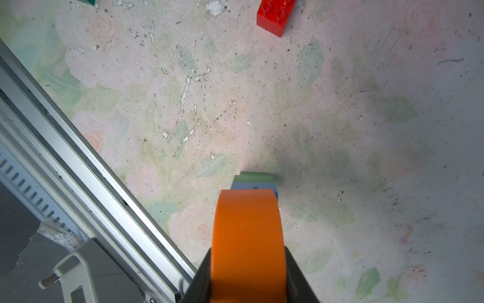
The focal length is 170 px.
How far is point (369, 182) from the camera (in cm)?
22.2
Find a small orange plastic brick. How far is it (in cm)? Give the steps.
Position in the image: (247, 262)
Edge pixels: (212, 246), (283, 246)
Size in the image = 283 - 212 = 71 px
Physical size ≈ 3.1 cm
Depth = focal length × physical size / size in the image = 170 × 3.1 / 71 = 7.4 cm
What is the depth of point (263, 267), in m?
0.07
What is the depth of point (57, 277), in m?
0.21
